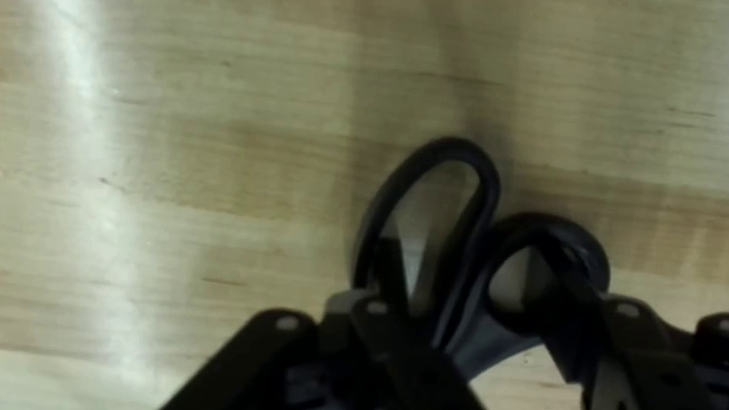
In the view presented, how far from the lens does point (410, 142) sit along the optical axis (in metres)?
0.155

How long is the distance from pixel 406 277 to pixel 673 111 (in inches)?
3.27

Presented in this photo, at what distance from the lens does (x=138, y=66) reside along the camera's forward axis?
0.486 feet

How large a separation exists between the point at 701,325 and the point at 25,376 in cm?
18.1

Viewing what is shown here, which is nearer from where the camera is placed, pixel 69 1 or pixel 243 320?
pixel 69 1

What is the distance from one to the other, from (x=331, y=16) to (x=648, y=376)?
105 mm

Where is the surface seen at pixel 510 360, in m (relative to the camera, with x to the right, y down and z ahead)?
(0.044, 0.047, 0.176)

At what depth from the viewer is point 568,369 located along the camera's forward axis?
140 millimetres

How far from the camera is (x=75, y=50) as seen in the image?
14.7 centimetres

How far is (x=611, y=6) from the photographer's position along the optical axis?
0.482 feet

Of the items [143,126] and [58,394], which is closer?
[143,126]

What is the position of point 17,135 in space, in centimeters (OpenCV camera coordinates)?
(-9.0, -1.8, 15.2)

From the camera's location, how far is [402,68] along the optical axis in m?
0.150

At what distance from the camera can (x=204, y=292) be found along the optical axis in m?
0.167

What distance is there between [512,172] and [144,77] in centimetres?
9.9

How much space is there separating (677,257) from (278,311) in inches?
4.63

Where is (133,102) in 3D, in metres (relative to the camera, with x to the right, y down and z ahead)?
(-0.059, -0.026, 0.151)

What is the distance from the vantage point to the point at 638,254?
166 mm

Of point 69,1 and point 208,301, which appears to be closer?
point 69,1

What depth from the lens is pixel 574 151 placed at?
0.157m

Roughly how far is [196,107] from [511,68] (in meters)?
0.081
